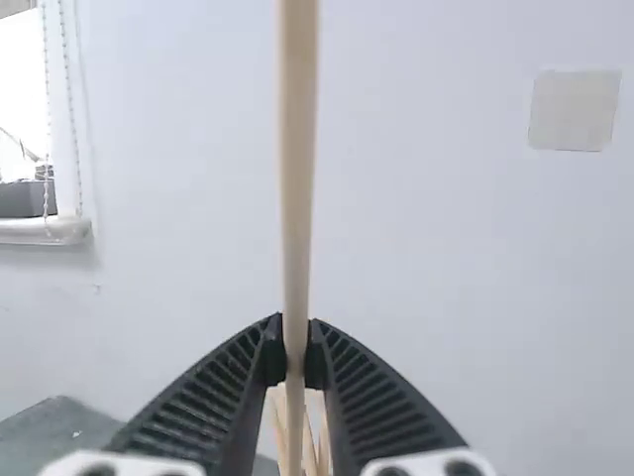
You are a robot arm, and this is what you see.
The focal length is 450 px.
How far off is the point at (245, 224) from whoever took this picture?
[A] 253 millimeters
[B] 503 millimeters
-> B
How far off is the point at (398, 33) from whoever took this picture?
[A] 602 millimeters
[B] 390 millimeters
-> B
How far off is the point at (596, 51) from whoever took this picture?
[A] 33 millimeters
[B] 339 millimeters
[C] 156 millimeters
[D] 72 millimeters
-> B
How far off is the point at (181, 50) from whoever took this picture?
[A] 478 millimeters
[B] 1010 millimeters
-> A
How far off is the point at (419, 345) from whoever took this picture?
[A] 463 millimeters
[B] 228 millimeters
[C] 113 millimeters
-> A
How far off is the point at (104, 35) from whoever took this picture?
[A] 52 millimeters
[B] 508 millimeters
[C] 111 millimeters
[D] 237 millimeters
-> B
